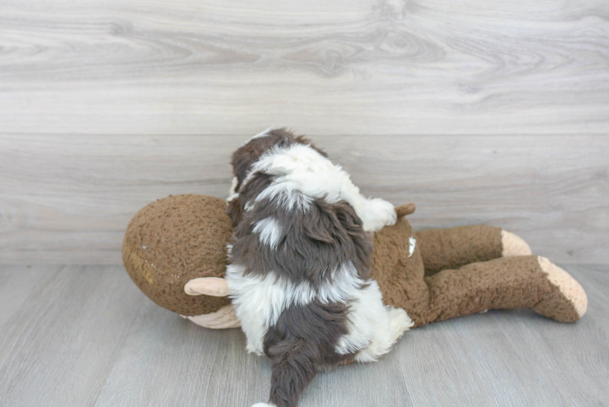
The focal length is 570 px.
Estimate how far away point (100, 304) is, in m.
0.78
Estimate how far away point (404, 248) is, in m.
0.70
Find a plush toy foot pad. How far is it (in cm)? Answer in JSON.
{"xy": [562, 295], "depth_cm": 69.9}
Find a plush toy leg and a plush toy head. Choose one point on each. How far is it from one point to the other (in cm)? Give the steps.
Plush toy leg: pixel (507, 289), depth ≈ 69.7 cm
Plush toy head: pixel (178, 250), depth ≈ 65.0 cm
Difference in the image plane ≈ 39.8 cm
Depth difference = 69.7 - 65.0 = 4.7 cm
Distance = √(difference in the image plane² + depth difference²) = √(39.8² + 4.7²) = 40.1 cm
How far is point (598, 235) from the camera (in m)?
0.86
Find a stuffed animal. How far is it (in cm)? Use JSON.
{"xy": [399, 266], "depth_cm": 70.2}
